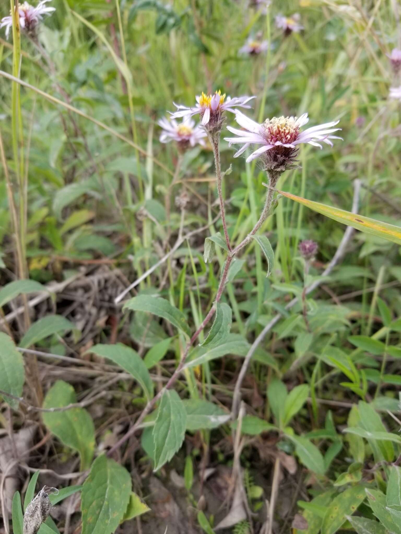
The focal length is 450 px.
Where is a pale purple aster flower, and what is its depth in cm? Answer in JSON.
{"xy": [278, 138], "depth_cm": 13.1}
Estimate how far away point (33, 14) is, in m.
0.191
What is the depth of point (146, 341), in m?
0.203
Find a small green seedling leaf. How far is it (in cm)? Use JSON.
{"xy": [253, 425], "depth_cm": 17.5}
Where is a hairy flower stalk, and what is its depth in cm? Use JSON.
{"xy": [214, 130], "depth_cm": 13.7}
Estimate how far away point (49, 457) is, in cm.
18.3
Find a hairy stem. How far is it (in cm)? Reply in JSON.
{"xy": [180, 364], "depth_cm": 16.3}
